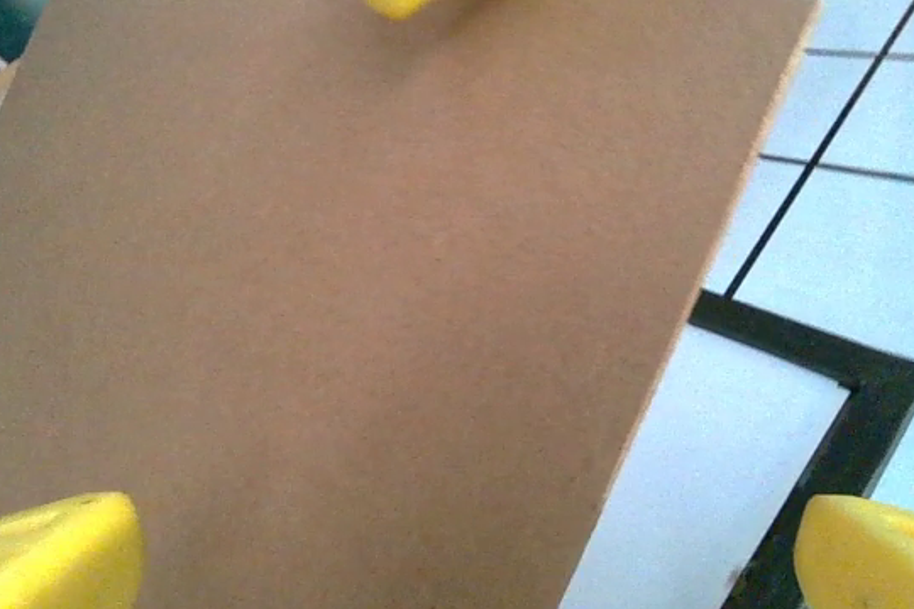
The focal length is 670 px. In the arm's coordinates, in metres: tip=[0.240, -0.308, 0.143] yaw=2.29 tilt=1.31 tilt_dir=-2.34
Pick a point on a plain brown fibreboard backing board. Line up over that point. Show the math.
Plain brown fibreboard backing board: at (329, 279)
Going straight down, the gripper lands at: (513, 599)
Error right in the image ≈ -0.033 m
Error up in the image ≈ 0.066 m
Image right, in the arm's axes = (cos(yaw), sin(yaw)) = (cos(2.29), sin(2.29)) = (-0.659, 0.752)
Image up, in the arm's axes = (-sin(yaw), cos(yaw)) = (-0.752, -0.659)
Move = error right × image right + error up × image up = -0.033 × (-0.659, 0.752) + 0.066 × (-0.752, -0.659) = (-0.028, -0.068) m
New position = tip + move = (0.240, -0.308) + (-0.028, -0.068) = (0.212, -0.376) m
Distance to move = √((-0.028)² + (-0.068)²) = 0.074 m
Already lined up (within 0.02 m)? 0.074 ≥ 0.02, so no
